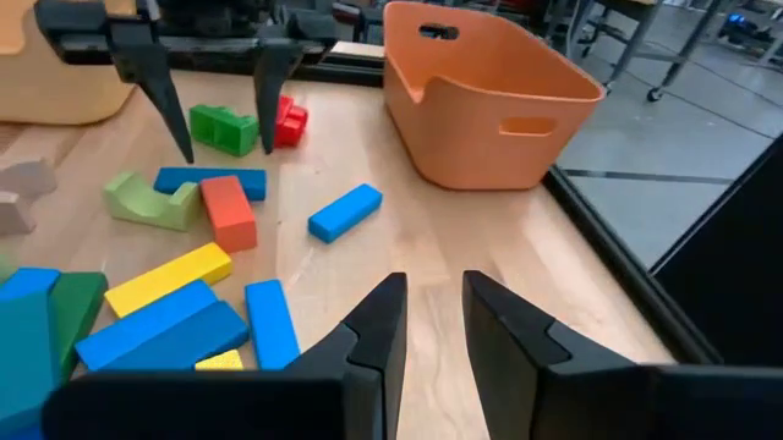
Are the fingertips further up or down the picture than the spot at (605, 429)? up
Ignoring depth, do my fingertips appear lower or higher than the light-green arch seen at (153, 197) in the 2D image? lower
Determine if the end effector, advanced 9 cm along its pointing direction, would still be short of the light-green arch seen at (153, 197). yes
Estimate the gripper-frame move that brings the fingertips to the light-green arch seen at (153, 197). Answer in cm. 20.3 cm left / 3.6 cm down / 20.3 cm forward
